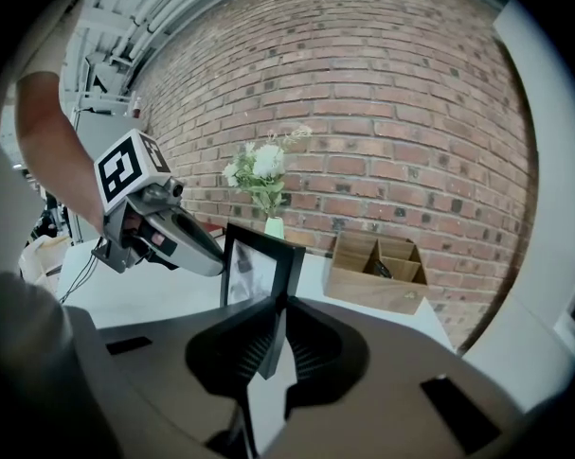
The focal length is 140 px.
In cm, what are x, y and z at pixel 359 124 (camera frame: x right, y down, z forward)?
(20.4, -29.6, 32.7)

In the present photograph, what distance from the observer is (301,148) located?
401mm

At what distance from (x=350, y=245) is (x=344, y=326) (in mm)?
296

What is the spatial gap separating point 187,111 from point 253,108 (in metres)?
0.454

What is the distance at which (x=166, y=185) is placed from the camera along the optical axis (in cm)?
14.5

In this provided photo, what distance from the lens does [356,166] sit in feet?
1.185

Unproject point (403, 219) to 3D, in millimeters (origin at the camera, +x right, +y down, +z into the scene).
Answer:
(329, -30, 346)

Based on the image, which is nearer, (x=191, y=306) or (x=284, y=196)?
(x=191, y=306)

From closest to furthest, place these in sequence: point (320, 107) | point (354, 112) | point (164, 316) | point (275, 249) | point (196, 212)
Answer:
1. point (275, 249)
2. point (164, 316)
3. point (354, 112)
4. point (320, 107)
5. point (196, 212)

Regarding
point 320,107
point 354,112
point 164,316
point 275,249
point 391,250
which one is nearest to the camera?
point 275,249

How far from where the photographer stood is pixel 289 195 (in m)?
0.452

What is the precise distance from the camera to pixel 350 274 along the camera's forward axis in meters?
0.245

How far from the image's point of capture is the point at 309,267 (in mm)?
388

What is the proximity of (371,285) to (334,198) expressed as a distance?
26.1 cm

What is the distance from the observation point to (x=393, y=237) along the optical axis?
333mm

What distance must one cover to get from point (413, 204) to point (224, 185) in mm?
649

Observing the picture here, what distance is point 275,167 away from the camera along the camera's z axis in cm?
30.8

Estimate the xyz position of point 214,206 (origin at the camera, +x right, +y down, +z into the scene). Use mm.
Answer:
(-318, -99, 581)

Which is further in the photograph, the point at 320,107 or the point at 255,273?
the point at 320,107

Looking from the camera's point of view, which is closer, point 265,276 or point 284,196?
point 265,276

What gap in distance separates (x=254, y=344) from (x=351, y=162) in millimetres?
438

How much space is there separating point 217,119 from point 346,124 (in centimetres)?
50.6

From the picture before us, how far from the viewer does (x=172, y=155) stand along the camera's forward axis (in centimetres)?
62.5
